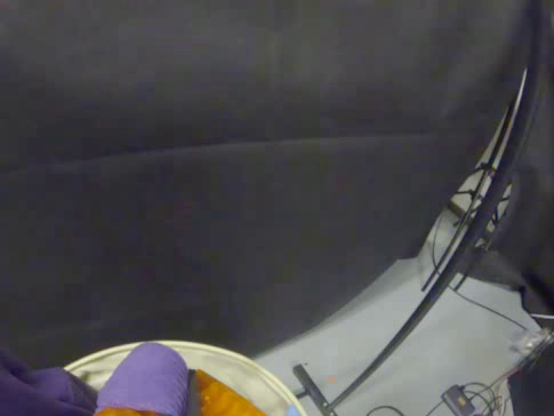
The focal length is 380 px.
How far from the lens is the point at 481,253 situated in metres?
1.422

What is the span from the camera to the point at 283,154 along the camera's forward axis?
56.2 centimetres

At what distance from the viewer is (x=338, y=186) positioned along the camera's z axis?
0.662m

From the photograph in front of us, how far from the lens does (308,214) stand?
0.679 meters

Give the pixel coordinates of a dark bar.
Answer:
[323, 408]

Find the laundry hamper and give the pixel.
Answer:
[263,381]

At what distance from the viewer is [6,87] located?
0.317 m

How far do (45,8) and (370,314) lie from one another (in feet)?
4.741

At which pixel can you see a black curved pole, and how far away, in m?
[471, 232], 0.352 m

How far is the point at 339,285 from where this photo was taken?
3.115 feet

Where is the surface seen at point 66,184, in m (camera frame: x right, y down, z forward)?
(-0.272, -0.039, 0.421)

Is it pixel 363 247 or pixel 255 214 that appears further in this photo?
pixel 363 247

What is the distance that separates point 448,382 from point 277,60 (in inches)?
54.94

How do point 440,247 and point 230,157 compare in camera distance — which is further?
point 440,247

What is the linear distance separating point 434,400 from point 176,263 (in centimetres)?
118.2

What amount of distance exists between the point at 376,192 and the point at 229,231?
31.3 centimetres

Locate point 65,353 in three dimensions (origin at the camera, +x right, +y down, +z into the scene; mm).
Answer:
(-437, 360, 630)

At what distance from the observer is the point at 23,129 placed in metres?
0.357

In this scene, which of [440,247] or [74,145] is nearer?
[74,145]

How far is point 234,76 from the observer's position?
0.451 meters
